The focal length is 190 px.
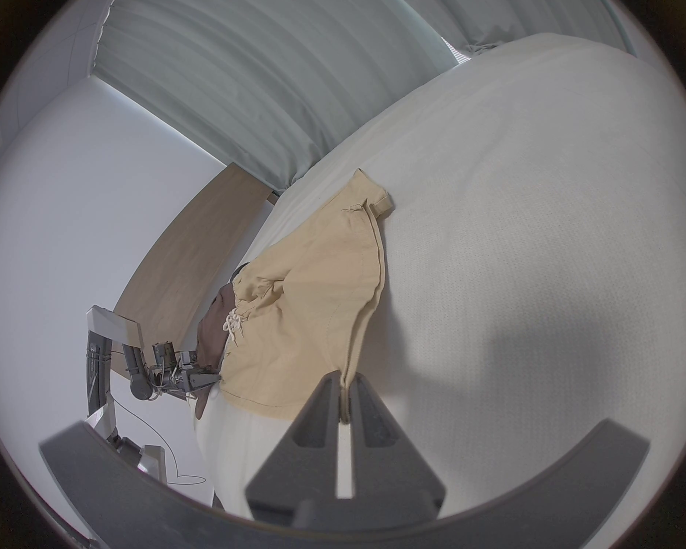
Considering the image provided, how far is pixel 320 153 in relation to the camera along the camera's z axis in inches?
43.40

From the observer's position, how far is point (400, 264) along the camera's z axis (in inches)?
7.23

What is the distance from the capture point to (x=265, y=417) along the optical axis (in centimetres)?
20.2

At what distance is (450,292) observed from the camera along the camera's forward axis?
0.132 m

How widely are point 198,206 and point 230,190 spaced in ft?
0.846

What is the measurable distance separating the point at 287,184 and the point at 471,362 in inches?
59.30

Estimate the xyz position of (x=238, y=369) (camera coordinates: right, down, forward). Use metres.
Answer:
(-0.198, 0.179, 0.310)

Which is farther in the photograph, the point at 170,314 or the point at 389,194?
the point at 170,314

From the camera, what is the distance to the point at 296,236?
41.2 cm

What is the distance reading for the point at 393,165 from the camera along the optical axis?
1.042ft

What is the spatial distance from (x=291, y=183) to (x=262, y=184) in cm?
23.4

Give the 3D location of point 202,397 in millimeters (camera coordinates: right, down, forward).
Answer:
(-390, 340, 396)

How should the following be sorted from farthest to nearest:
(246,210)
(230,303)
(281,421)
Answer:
(246,210)
(230,303)
(281,421)

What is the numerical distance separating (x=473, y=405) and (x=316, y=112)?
130.7 centimetres

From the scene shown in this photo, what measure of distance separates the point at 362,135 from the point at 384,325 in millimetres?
834

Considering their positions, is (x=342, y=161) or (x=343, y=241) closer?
(x=343, y=241)

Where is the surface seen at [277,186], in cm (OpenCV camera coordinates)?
(-50.4, -68.0, 134.9)

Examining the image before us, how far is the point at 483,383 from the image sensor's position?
8.6 centimetres

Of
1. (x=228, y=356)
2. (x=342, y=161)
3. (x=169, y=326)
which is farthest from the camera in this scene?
(x=169, y=326)

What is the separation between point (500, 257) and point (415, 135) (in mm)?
355

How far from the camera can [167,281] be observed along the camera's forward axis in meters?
0.772

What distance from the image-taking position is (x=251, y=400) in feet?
0.744

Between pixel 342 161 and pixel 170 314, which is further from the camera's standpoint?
pixel 170 314
